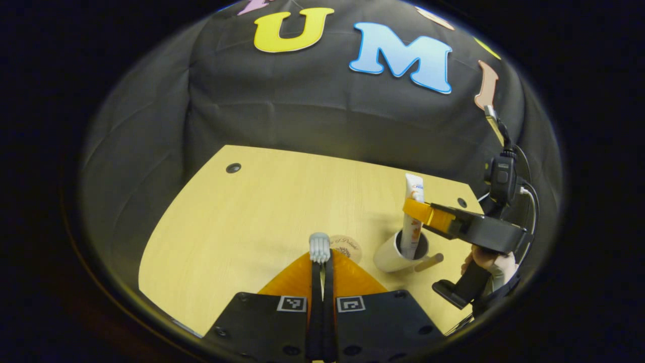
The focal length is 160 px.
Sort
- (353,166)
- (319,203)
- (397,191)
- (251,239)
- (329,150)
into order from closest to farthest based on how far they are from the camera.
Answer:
(251,239)
(319,203)
(397,191)
(353,166)
(329,150)

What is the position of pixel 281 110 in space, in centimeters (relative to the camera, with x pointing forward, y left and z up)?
(61.2, 17.4, 36.3)

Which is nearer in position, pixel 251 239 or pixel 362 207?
pixel 251 239

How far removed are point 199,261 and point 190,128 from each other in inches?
36.66

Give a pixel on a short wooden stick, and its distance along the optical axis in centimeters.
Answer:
[428,262], 26.0 centimeters

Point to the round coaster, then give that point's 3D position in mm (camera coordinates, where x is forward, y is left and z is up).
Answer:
[350,247], at (340, -64, -163)

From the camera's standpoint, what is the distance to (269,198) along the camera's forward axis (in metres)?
0.426

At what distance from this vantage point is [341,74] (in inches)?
19.44

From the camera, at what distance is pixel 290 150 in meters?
0.713

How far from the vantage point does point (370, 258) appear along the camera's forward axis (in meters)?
0.318

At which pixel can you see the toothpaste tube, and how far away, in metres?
(414,189), 0.256 metres

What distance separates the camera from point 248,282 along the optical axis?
24.4 centimetres

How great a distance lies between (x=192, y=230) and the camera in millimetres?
305

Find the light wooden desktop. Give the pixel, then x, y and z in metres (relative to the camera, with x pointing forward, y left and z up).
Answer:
(242, 217), at (0.368, 0.205, -0.094)

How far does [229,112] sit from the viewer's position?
2.088 feet

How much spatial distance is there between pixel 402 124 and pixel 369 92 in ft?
0.668

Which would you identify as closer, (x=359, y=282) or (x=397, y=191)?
(x=359, y=282)

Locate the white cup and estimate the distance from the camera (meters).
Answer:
(390, 258), 0.258 meters

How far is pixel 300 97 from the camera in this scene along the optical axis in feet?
1.877

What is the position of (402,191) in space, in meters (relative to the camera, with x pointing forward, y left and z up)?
(0.502, -0.275, -0.028)

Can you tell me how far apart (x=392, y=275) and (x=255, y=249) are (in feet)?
1.032

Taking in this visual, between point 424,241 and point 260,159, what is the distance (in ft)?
1.894
